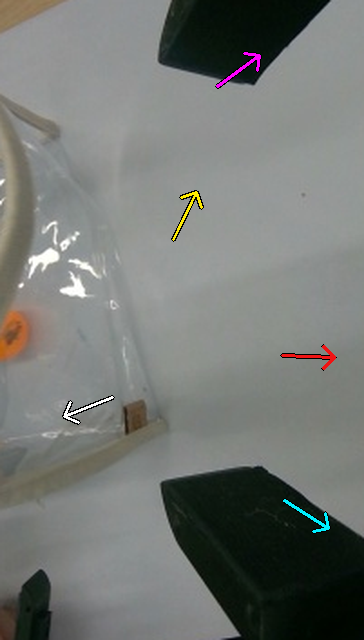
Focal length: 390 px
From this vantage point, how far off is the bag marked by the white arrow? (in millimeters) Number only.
313
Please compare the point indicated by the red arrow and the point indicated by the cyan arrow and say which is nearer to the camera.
point indicated by the cyan arrow
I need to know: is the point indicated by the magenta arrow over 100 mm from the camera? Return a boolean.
False
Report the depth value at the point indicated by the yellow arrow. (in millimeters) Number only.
282
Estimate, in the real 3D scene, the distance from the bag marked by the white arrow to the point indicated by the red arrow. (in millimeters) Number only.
208
